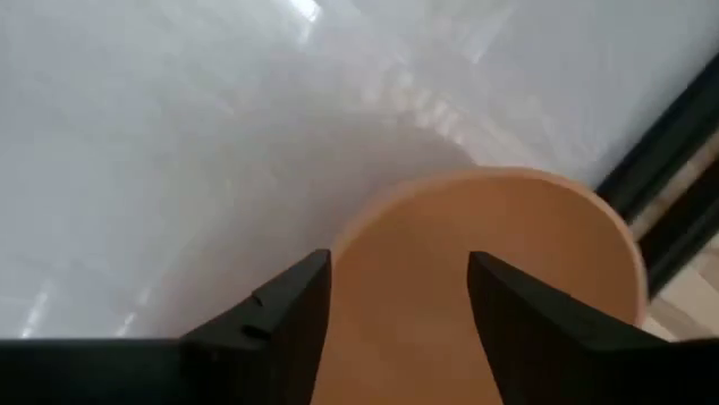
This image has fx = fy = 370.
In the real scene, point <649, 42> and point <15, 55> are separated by 32.1 centimeters, point to point.
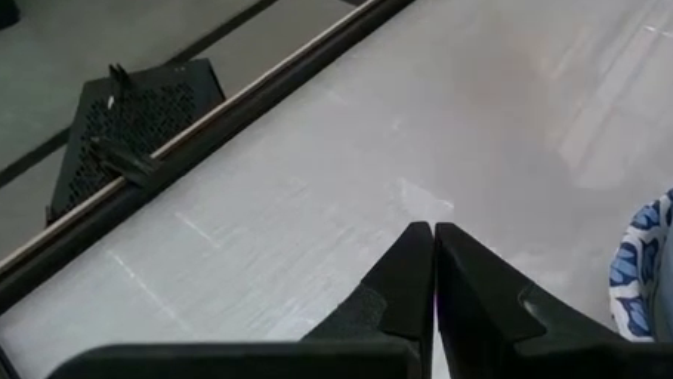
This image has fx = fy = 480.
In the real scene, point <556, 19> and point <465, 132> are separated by 18.5 centimeters, point to point.
